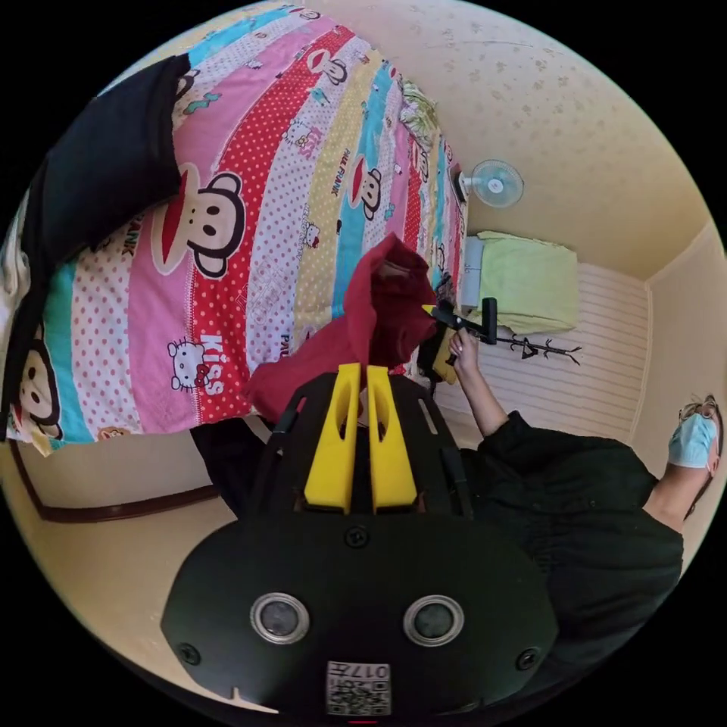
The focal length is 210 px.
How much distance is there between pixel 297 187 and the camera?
1.116ft

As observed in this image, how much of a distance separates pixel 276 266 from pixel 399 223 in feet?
1.76

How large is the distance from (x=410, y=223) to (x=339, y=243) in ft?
1.39

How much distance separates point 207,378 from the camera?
30.5 cm

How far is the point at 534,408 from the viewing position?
6.640ft

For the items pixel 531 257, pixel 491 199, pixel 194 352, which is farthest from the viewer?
pixel 531 257

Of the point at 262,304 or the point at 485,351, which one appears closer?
the point at 262,304

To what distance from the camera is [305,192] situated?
1.181 feet

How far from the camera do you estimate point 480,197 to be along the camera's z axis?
102.1cm

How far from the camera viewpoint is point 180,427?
0.29 metres

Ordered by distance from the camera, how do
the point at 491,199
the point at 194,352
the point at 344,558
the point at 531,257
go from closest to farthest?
the point at 344,558 → the point at 194,352 → the point at 491,199 → the point at 531,257

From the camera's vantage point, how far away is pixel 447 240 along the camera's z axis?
3.392 feet

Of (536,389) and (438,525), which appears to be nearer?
(438,525)

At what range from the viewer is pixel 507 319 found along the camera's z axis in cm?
193.8

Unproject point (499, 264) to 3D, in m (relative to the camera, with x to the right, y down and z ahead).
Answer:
(1.377, -1.110, 1.797)

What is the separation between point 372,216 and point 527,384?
244.7cm

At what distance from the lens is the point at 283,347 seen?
16.61 inches

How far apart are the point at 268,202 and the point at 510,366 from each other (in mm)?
2612

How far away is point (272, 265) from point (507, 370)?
2.57 metres

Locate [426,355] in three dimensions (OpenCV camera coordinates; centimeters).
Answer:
(27.4, -7.4, 95.3)

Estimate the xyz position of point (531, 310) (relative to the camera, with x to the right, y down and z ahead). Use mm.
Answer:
(1675, -619, 1738)

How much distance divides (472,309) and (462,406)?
124.4cm

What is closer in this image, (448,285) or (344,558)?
(344,558)
